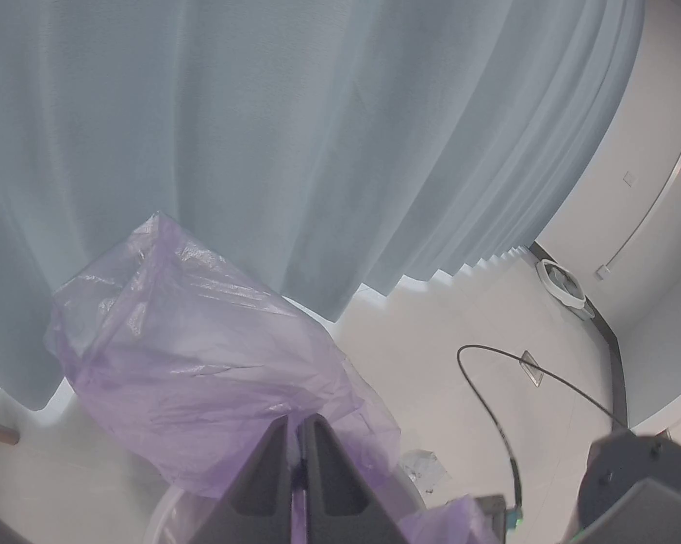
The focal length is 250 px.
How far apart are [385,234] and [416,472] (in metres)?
0.40

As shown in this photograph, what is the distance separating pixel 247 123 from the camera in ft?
0.57

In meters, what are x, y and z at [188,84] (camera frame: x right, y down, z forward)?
(-0.115, -0.156, 0.152)

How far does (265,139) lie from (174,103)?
91 mm

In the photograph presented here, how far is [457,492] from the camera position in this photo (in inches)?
15.00

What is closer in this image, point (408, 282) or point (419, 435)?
point (419, 435)

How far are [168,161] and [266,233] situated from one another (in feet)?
0.40

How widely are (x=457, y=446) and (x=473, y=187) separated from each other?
1.857 feet

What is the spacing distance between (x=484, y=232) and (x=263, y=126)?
2.674 ft

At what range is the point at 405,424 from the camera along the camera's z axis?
1.502ft

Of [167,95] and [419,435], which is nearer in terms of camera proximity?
[167,95]

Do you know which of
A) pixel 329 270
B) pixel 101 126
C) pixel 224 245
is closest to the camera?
pixel 101 126

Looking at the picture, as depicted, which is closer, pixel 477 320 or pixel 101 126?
pixel 101 126

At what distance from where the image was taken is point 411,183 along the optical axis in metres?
0.33

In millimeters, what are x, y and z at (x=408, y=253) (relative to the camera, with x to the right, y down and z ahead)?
(153, -42, 562)

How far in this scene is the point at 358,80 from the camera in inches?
10.50

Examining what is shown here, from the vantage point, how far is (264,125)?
174mm

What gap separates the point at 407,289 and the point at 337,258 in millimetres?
417

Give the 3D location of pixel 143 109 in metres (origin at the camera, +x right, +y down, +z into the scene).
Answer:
(-0.142, -0.128, 0.134)

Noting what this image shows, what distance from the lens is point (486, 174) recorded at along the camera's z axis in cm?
53.2

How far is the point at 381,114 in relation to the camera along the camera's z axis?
0.29 metres

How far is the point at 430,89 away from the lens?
25.9 centimetres

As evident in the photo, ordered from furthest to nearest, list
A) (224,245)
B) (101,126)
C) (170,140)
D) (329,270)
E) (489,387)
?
(489,387)
(329,270)
(224,245)
(170,140)
(101,126)
